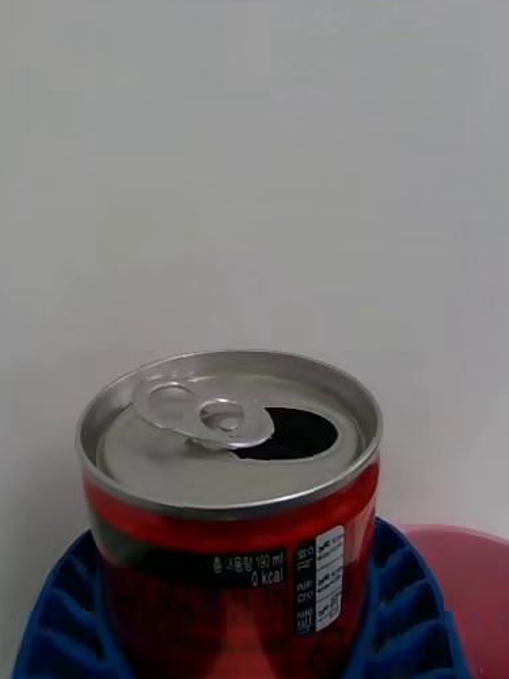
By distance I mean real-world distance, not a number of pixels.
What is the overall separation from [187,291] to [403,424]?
14.2 centimetres

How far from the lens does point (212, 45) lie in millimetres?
160

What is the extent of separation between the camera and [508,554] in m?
0.32

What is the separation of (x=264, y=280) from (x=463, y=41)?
0.379ft

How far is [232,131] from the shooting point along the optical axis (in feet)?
0.56

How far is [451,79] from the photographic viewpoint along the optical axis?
0.20 m

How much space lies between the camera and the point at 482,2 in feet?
0.65

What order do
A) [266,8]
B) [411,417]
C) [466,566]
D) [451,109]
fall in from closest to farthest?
[266,8] < [451,109] < [411,417] < [466,566]

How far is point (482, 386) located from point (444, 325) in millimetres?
63

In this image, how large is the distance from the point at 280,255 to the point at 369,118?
58 mm

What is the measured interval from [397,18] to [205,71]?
0.242 ft

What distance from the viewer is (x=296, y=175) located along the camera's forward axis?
0.18 meters

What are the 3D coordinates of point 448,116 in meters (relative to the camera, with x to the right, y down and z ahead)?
(0.074, -0.086, 0.207)

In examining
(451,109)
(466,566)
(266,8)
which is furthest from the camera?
(466,566)

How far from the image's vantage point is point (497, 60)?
8.21 inches

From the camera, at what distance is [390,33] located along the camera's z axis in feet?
0.61

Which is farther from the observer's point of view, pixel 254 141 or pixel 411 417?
pixel 411 417

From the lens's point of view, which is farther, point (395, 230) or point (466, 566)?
point (466, 566)

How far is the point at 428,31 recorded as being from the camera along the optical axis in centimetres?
19.2

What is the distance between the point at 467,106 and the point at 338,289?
3.42 inches

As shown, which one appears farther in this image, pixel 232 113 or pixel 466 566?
pixel 466 566

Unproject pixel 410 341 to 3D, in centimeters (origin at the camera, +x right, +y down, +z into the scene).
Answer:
(7.0, 0.1, 24.2)

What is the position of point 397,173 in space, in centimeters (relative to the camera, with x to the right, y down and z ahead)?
(5.4, -6.3, 20.4)
